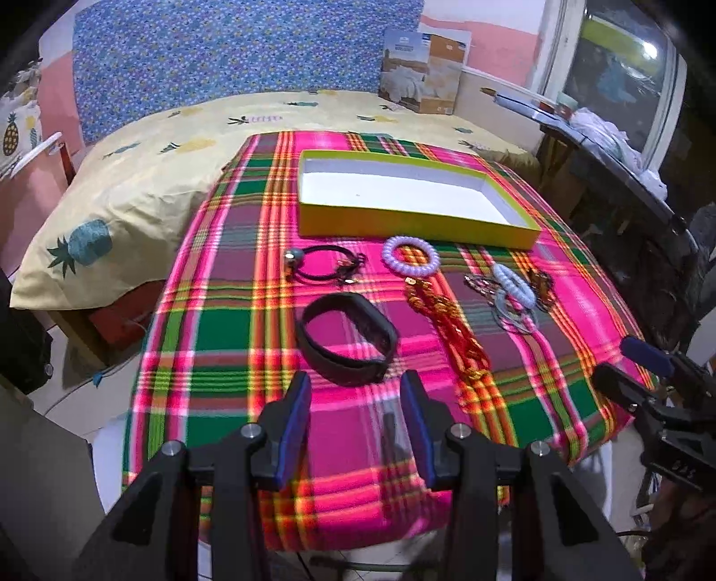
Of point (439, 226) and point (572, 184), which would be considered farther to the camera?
point (572, 184)

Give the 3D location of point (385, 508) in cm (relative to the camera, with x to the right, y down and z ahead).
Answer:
(1.6, 10.3, 11.2)

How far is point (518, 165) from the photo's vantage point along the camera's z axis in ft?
3.038

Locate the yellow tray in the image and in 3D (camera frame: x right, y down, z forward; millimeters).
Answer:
(403, 226), at (46, -75, 246)

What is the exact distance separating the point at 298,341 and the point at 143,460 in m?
0.121

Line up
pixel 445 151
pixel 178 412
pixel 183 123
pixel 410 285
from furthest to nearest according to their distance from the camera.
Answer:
pixel 183 123 > pixel 445 151 > pixel 410 285 > pixel 178 412

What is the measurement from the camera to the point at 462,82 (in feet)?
3.692

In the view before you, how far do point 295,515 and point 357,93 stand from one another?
180.2cm

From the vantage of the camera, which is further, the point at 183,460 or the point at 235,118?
the point at 235,118

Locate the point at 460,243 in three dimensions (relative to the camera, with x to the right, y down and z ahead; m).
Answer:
(0.113, -0.068, 0.272)

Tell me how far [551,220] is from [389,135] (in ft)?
1.945

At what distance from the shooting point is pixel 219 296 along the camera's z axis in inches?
7.15

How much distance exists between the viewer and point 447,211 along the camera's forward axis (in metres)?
0.308

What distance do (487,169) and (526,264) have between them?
0.318 meters

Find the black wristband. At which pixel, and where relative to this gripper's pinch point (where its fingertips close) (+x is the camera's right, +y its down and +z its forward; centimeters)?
(347, 338), offset (-0.4, -1.4, 4.7)

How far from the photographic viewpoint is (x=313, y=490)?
11.4 cm

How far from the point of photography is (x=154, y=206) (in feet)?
1.307

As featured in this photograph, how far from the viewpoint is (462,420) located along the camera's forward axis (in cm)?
14.7

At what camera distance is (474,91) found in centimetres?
111.2
